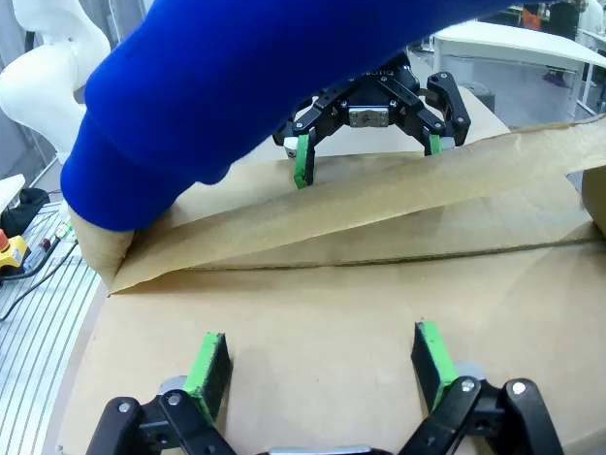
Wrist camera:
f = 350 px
**Estimate how far from the lens the point at (470, 40) is. (in inches) Answer in a sentence.**
Judging by eye, the point at (470, 40) is 44.9 inches from the camera.

**Estimate how far from the lens the point at (21, 253) is. (in inches) Answer in a sentence.**
Judging by eye, the point at (21, 253) is 23.4 inches from the camera.

**Estimate how far from the lens the point at (495, 30) is. (in inches) Answer in a sentence.**
Judging by eye, the point at (495, 30) is 54.4 inches from the camera.

**Estimate how far from the lens the point at (47, 273) is. (in inches) Answer in a sentence.**
Judging by eye, the point at (47, 273) is 22.7 inches from the camera.

**Estimate how far from the lens the point at (28, 236) is. (in inches) Answer in a sentence.**
Judging by eye, the point at (28, 236) is 27.0 inches from the camera.

**Estimate how far from the lens the point at (57, 428) is. (in inches) Answer in a sentence.**
Judging by eye, the point at (57, 428) is 8.8 inches from the camera.

